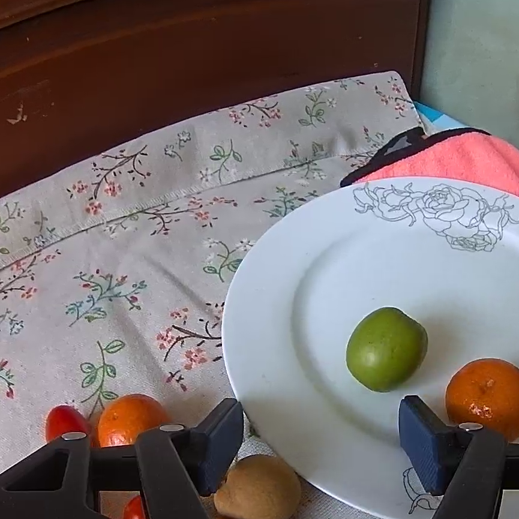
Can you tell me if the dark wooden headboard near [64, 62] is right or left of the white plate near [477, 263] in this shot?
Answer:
left
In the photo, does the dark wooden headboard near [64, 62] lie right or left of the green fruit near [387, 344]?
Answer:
left
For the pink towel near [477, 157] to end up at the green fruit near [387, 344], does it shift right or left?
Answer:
left
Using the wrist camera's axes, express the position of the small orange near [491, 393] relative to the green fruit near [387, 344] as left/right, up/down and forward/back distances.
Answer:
34 millimetres to the right / 16 millimetres down / 19 millimetres back
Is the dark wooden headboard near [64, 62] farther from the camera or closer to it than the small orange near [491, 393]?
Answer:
farther
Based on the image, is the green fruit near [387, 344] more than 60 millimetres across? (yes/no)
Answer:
no
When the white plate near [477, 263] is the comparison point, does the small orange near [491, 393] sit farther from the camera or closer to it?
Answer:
closer
